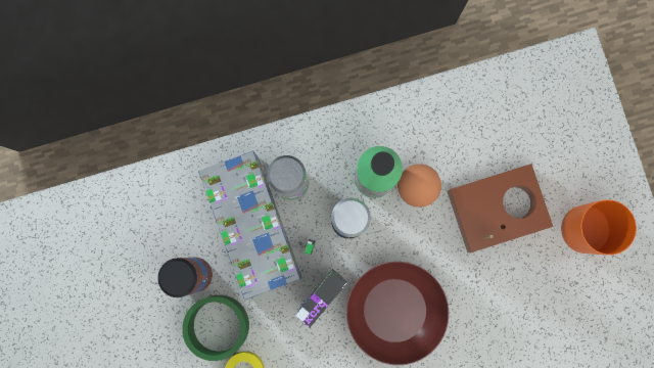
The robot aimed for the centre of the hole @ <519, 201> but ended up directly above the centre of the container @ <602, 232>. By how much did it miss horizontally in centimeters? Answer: 11 centimeters
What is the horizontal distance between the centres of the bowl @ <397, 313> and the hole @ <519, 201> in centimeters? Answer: 24 centimeters
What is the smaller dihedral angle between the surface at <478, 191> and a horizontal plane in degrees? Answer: 0°
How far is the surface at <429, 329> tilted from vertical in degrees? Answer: 43°
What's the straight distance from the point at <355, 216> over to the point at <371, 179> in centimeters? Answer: 6 centimeters
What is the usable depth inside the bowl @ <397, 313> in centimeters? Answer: 4 centimeters
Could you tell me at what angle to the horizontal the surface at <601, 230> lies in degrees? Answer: 0°
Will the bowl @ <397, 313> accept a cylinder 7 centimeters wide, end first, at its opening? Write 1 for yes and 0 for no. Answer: 1
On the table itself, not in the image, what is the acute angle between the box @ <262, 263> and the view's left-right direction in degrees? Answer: 70°
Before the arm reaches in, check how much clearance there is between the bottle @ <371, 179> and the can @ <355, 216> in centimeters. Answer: 2 centimeters
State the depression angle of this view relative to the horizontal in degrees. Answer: 85°
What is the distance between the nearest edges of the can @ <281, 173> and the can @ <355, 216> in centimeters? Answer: 5 centimeters
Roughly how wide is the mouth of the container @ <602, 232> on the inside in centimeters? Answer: 7 centimeters
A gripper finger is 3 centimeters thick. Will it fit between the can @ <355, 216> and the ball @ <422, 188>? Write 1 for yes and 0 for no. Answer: 1
